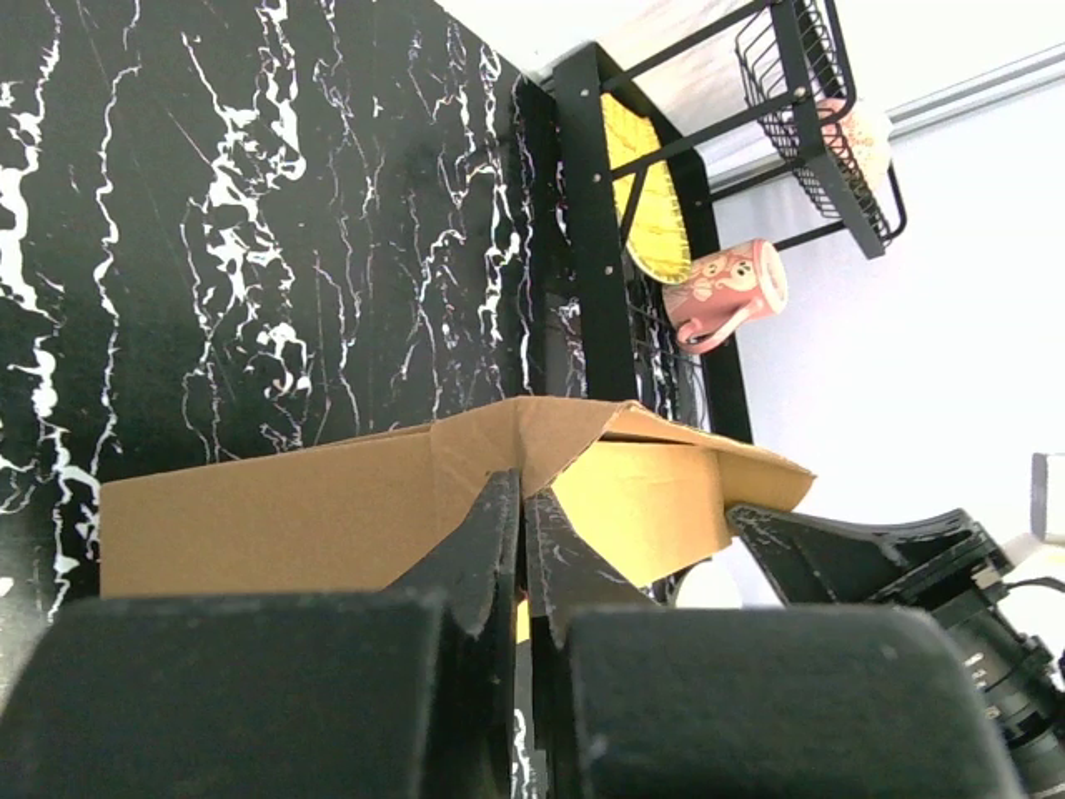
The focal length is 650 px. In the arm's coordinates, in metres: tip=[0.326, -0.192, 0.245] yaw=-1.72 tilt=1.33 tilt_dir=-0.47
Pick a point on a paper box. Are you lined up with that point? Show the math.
Paper box: pixel (338, 516)
Where the gripper would land, going straight down: (413, 504)
Offset right in the image ≈ -0.003 m
Offset up in the image ≈ -0.001 m
Image right, in the arm's axes = (cos(yaw), sin(yaw)) = (cos(-1.72), sin(-1.72)) = (-0.149, -0.989)
Image up, in the arm's axes = (-sin(yaw), cos(yaw)) = (0.989, -0.149)
Move = offset right * image right + offset up * image up = -0.003 * (-0.149, -0.989) + (-0.001) * (0.989, -0.149) = (-0.001, 0.003) m
New position = tip + move = (0.326, -0.192) + (-0.001, 0.003) = (0.325, -0.189) m
Length of the move = sqrt((-0.001)^2 + 0.003^2) = 0.003 m
Lined up (within 0.02 m)? 0.003 < 0.02, so yes
